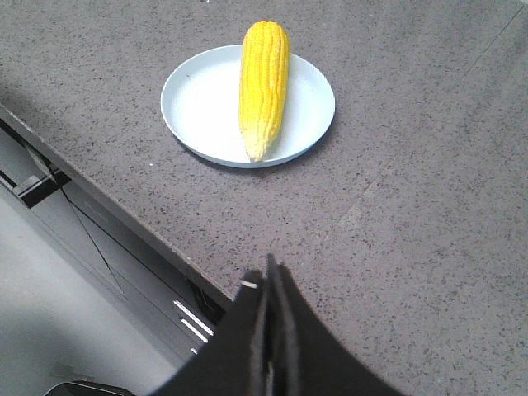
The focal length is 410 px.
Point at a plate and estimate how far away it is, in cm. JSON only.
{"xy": [200, 90], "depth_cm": 45.4}
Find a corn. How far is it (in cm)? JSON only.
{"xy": [266, 43], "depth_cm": 42.3}
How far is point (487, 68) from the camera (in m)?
0.512
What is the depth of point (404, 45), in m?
0.532
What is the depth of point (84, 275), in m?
1.164
